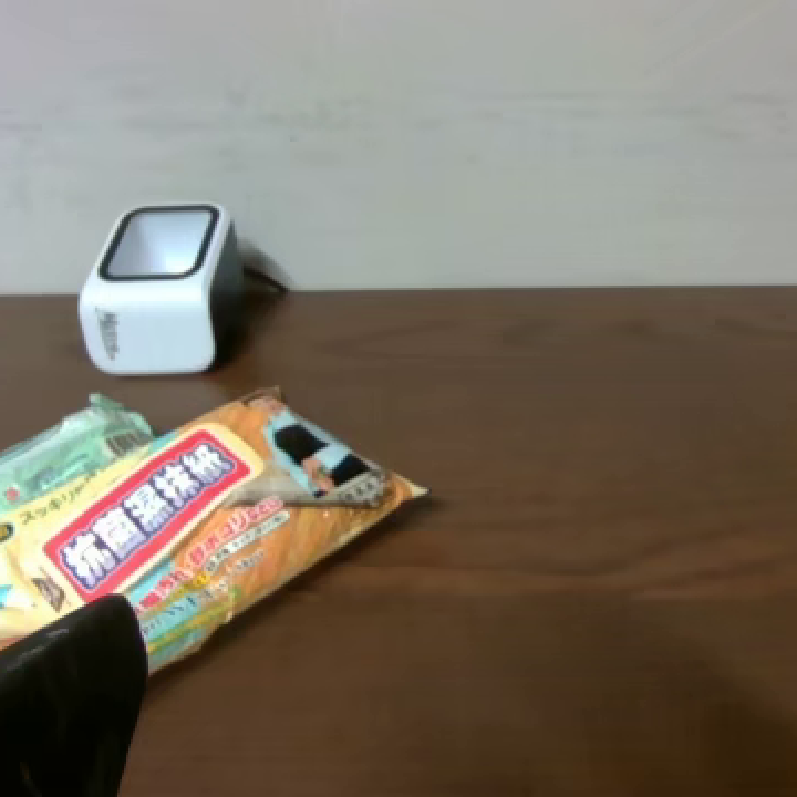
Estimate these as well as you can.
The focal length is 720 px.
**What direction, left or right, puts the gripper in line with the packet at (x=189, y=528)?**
Left

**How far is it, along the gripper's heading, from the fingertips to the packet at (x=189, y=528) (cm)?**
17.6 cm

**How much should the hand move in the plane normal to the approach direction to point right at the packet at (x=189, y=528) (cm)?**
Left by 12.9 cm, down by 10.3 cm

